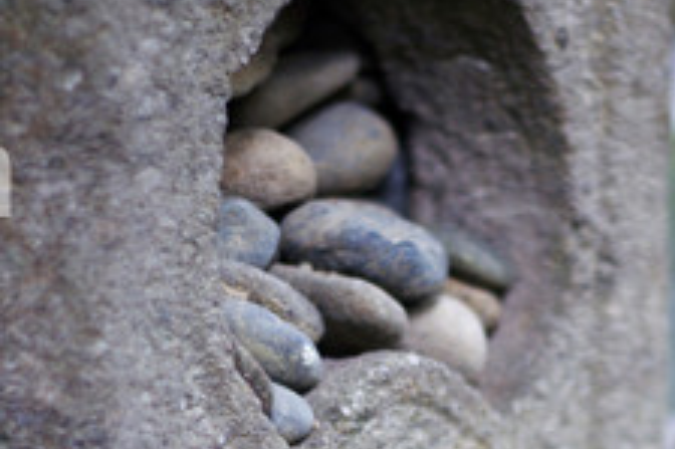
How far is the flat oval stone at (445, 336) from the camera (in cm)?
153.1
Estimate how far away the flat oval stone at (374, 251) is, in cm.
149.9
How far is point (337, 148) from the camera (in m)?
1.536
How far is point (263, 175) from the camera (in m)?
1.500
